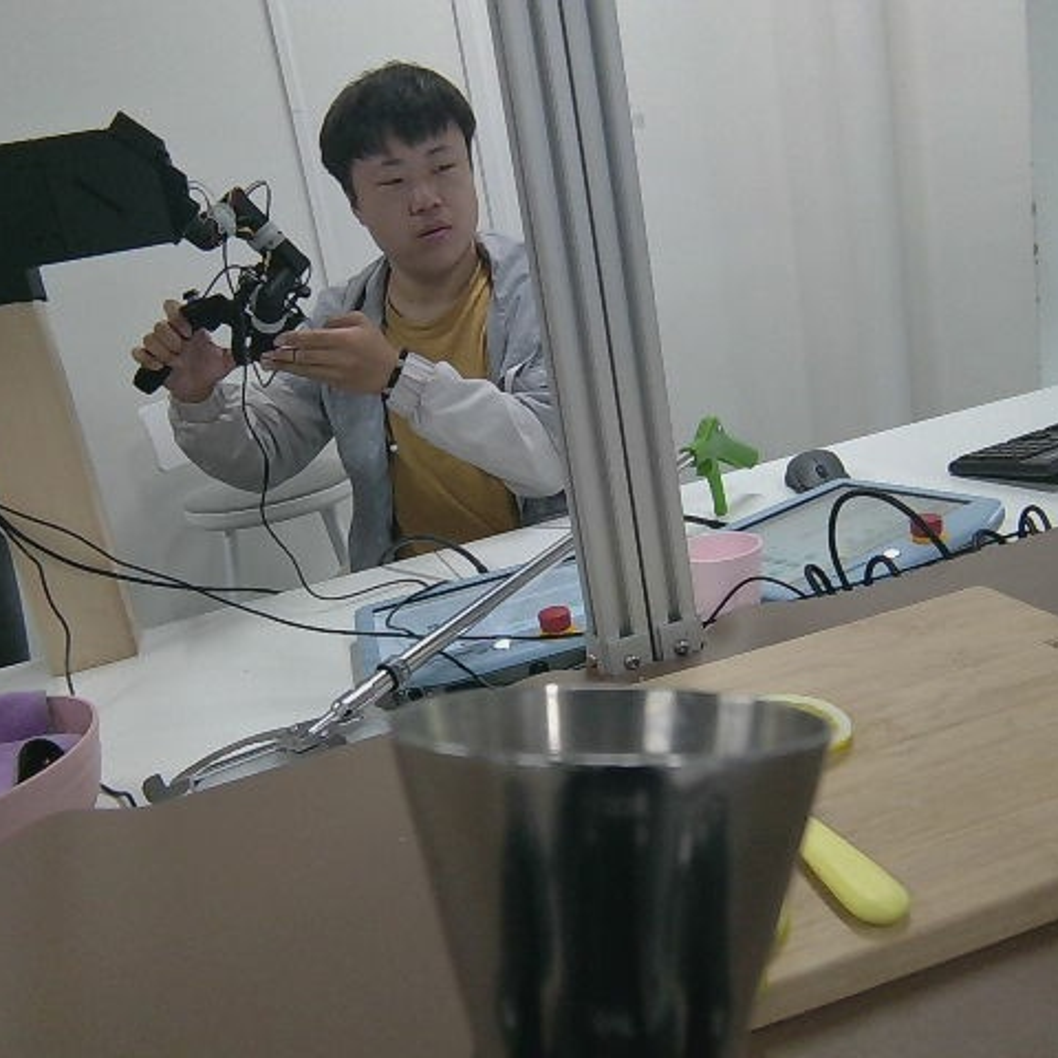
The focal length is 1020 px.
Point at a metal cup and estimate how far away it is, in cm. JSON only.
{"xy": [609, 832], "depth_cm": 17.6}
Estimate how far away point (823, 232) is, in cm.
260.7
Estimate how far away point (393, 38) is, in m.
2.336
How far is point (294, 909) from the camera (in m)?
0.454
